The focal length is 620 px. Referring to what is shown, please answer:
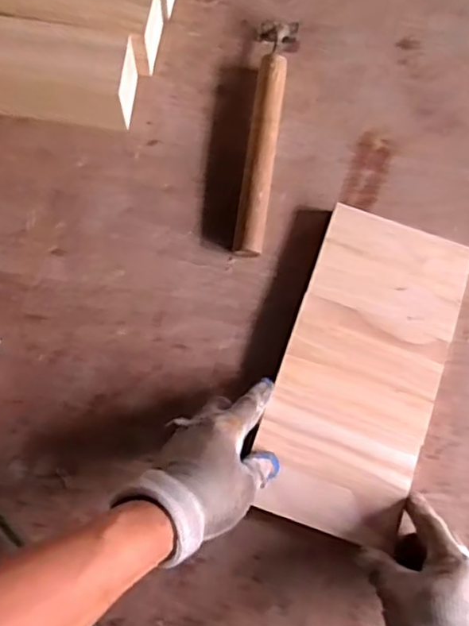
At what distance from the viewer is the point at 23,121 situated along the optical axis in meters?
0.68

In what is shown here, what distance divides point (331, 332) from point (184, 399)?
16.3cm

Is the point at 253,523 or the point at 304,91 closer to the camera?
the point at 253,523

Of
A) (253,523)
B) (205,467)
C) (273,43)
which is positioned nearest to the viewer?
(205,467)

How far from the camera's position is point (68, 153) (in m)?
0.67

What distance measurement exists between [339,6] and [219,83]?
174 mm

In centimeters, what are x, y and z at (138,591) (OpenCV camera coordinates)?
(-8.8, 25.5, 58.1)

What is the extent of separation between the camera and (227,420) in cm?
55.1

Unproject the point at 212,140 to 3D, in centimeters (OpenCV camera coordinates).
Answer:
(-2.5, -19.5, 69.3)

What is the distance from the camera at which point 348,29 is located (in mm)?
727

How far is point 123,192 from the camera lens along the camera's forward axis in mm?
672

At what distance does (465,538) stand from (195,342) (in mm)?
322

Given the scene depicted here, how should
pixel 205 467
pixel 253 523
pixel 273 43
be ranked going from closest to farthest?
pixel 205 467 → pixel 253 523 → pixel 273 43

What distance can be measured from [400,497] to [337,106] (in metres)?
0.43

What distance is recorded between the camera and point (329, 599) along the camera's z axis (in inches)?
24.00

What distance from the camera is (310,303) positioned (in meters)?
0.63

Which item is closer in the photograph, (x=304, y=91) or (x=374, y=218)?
(x=374, y=218)

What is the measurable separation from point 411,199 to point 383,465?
0.29 meters

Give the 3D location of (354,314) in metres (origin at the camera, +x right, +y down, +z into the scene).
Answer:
(0.121, 0.002, 0.633)

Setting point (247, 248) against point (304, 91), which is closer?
point (247, 248)

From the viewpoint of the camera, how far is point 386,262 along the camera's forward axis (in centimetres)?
64.1

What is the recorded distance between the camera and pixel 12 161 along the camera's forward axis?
2.196ft

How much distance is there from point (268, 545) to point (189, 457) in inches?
5.79
